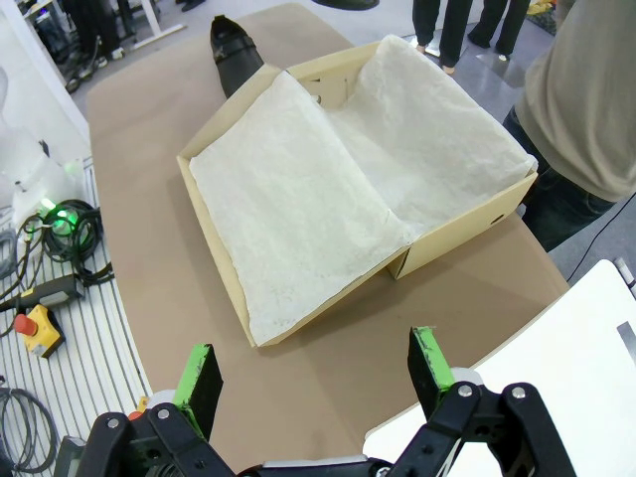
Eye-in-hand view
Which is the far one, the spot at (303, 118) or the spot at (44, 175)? The spot at (44, 175).
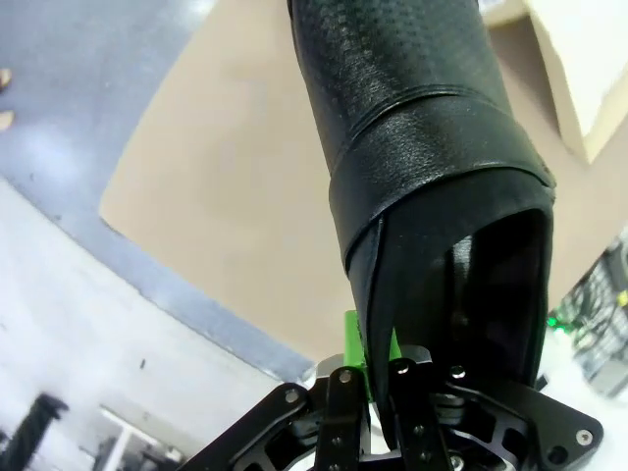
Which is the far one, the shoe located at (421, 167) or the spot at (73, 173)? The spot at (73, 173).
